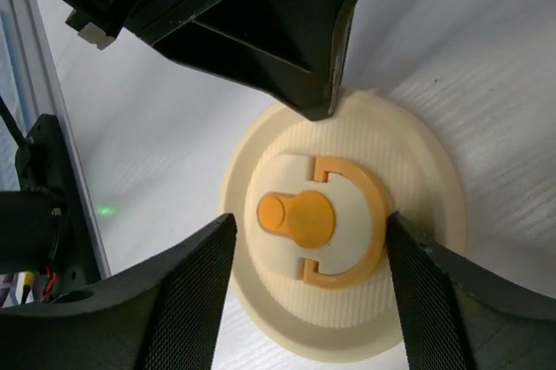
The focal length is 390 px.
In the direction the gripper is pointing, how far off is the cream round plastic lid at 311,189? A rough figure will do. Approximately 2 centimetres.
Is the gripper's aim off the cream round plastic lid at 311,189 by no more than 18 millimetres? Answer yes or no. Yes.
